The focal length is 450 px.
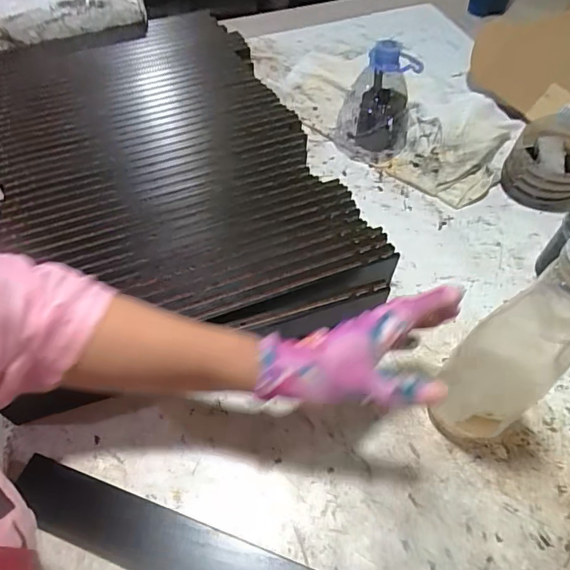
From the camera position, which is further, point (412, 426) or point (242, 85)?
point (242, 85)

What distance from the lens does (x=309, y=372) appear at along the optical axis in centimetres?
32.0

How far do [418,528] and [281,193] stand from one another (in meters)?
0.393

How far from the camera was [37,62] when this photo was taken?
791 millimetres

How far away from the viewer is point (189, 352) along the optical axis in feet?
1.085

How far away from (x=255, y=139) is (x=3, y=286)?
43.3 cm

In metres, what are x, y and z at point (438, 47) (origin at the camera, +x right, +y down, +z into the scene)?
(0.269, -0.414, 0.895)

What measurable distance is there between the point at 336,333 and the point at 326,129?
48.2 centimetres

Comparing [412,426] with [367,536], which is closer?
[367,536]

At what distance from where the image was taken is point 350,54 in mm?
899

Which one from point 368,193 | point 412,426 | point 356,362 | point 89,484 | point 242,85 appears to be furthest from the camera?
point 242,85

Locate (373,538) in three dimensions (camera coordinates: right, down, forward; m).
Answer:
(0.076, 0.219, 0.363)

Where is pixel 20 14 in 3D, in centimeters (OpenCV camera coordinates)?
(-45.2, -45.1, 80.8)

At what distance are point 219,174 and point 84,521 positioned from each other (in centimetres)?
42.4

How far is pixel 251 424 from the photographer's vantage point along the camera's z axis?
0.422 metres

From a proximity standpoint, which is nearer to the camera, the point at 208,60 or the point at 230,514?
the point at 230,514

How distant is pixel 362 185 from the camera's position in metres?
0.659

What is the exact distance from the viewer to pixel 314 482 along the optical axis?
391 mm

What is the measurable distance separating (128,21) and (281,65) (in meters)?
0.294

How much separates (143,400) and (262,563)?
0.633ft

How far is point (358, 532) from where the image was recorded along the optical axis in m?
0.365

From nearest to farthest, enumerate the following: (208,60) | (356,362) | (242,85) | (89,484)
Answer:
(356,362) → (89,484) → (242,85) → (208,60)

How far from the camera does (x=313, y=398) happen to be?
1.056 ft
